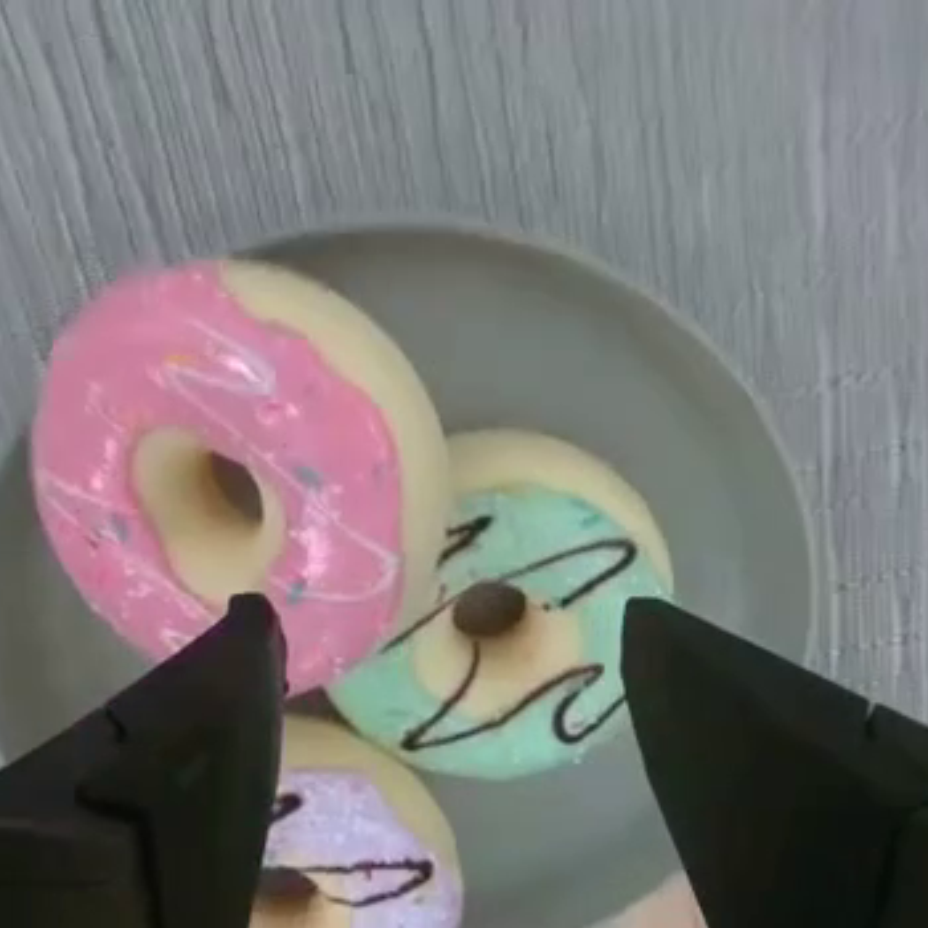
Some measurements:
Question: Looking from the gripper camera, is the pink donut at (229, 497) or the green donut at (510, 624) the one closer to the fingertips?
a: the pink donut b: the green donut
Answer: a

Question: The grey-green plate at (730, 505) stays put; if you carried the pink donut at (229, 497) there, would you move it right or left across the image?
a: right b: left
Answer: a

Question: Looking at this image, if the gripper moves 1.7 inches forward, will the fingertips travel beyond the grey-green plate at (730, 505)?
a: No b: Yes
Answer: a

